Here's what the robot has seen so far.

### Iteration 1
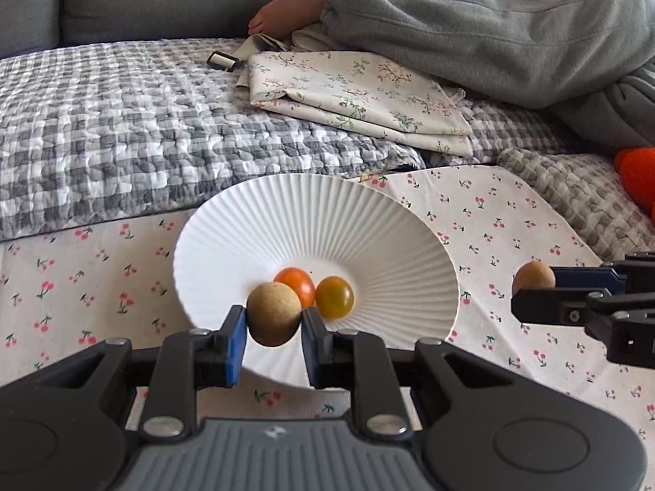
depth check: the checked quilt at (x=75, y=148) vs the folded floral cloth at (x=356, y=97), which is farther the folded floral cloth

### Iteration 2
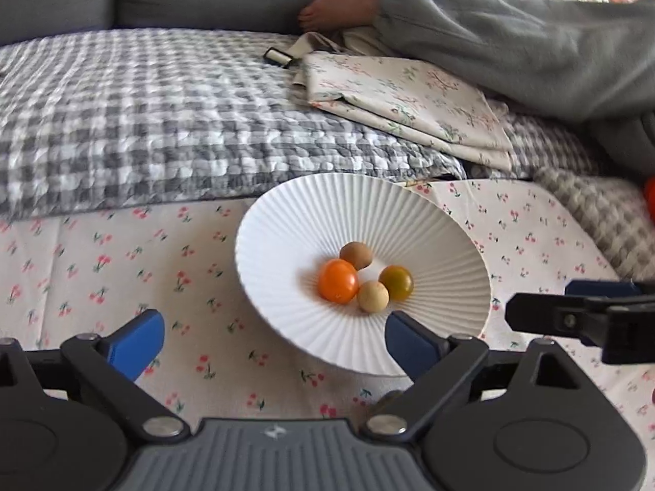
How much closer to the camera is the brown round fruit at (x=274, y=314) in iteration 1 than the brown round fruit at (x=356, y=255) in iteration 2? 0.174 meters
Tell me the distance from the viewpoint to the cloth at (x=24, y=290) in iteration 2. 0.275 meters
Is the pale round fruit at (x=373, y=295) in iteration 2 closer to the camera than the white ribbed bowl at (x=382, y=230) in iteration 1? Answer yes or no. yes
